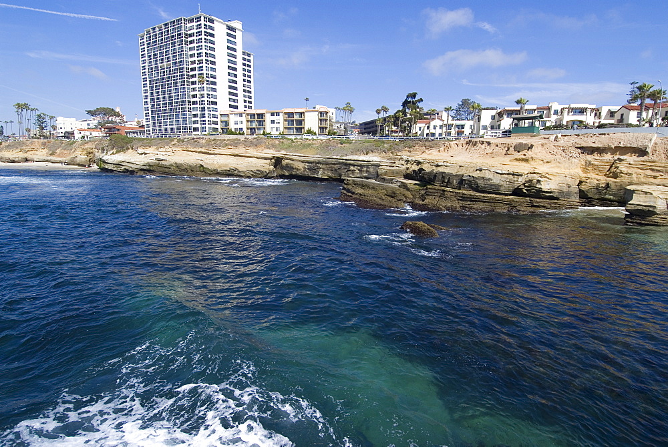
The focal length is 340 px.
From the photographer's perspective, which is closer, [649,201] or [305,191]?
[649,201]

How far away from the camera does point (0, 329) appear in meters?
10.5

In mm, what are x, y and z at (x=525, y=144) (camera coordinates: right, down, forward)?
(22358, -9247, 39219)

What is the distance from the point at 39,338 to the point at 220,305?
205 inches

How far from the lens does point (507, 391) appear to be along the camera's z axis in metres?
8.26

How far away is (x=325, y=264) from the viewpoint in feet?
55.8

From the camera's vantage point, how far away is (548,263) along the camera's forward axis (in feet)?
57.6

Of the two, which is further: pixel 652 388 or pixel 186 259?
pixel 186 259

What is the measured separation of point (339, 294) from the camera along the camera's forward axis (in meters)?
13.6

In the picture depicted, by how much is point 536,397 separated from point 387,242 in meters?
13.1

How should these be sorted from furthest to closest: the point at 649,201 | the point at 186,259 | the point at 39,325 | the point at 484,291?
the point at 649,201 > the point at 186,259 > the point at 484,291 > the point at 39,325

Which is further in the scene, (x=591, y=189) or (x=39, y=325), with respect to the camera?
(x=591, y=189)

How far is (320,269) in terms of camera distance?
53.6 feet

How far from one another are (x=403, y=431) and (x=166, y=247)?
16.3m

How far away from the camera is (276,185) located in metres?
47.7

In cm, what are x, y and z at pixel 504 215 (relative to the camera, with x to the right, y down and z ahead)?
(1477, -72, 2905)

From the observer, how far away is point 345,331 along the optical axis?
1085 cm

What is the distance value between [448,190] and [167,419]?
100 feet

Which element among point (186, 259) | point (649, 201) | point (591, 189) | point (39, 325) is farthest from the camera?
point (591, 189)

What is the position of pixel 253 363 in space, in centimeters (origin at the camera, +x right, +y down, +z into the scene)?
(-218, 379, 909)

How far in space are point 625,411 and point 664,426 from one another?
2.14 ft

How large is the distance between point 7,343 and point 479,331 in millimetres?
14241

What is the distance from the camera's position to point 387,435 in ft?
22.9
